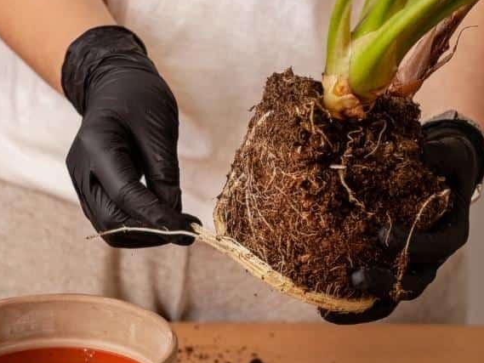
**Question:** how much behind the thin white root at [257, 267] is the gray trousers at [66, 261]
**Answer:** About 34.1cm.

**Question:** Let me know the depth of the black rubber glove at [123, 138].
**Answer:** About 111.4cm.

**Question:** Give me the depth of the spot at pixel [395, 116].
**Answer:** About 106.2cm.

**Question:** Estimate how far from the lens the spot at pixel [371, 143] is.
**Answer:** About 104.8cm.

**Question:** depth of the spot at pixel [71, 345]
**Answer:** About 106.3cm.

